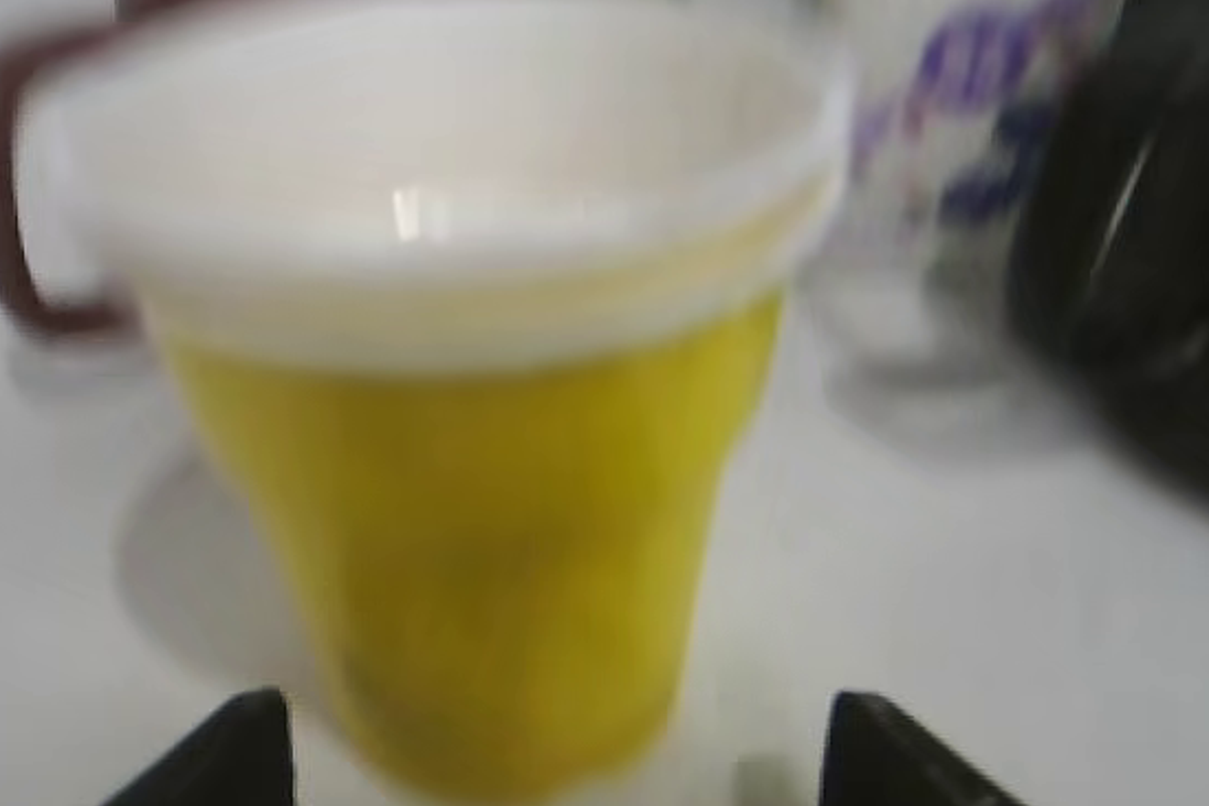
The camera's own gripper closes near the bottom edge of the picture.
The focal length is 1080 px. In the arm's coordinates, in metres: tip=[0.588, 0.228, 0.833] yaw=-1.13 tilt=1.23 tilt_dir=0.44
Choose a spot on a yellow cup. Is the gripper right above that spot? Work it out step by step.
Yellow cup: pixel (483, 538)
Spot straight below the gripper: (551, 799)
Offset right in the picture ≈ -0.007 m
Offset up in the picture ≈ 0.002 m
Picture right, in the arm's axes = (cos(yaw), sin(yaw)) = (cos(-1.13), sin(-1.13)) = (0.427, -0.904)
Picture up, in the arm's axes = (-sin(yaw), cos(yaw)) = (0.904, 0.427)
Move = offset right · picture right + offset up · picture up = -0.007 · (0.427, -0.904) + 0.002 · (0.904, 0.427) = (-0.001, 0.007) m
Target = tip + move = (0.588, 0.228) + (-0.001, 0.007) = (0.587, 0.235) m
Distance to move = √((-0.001)² + 0.007²) = 0.007 m
Lined up (within 0.02 m)? 0.007 < 0.02, so yes
